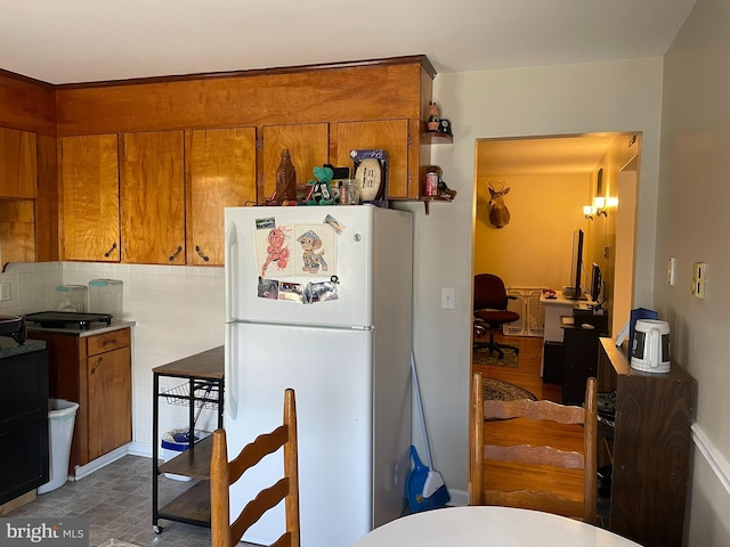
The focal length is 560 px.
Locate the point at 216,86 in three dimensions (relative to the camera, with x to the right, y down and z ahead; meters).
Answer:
(-0.81, -1.02, 3.04)

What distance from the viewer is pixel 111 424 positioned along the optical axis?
137 inches

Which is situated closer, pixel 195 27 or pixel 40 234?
pixel 195 27

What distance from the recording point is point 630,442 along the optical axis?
1.88 metres

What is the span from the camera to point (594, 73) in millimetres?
2740

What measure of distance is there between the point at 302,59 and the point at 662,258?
1934mm

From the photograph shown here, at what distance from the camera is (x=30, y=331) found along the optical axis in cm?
329

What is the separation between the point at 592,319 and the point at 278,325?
3405mm

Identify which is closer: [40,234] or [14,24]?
[14,24]

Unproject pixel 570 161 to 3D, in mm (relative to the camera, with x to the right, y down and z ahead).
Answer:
(2381, -1300, 6438)

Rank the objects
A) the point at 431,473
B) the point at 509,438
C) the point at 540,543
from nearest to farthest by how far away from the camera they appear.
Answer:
the point at 540,543
the point at 431,473
the point at 509,438

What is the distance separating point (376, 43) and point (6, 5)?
1462 millimetres

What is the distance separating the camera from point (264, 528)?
2629mm

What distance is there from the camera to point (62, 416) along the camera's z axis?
3.11 metres

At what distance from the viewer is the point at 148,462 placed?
11.7 ft

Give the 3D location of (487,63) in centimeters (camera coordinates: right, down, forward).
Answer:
(61, -105, 277)

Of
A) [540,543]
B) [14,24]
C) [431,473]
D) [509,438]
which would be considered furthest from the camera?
[509,438]

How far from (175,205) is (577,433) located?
330 centimetres

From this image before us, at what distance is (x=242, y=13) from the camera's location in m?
2.16

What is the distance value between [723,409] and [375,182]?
5.40ft

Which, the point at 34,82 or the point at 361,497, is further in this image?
the point at 34,82

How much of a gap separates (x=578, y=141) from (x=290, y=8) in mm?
3594

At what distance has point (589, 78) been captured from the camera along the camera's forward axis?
9.02 ft
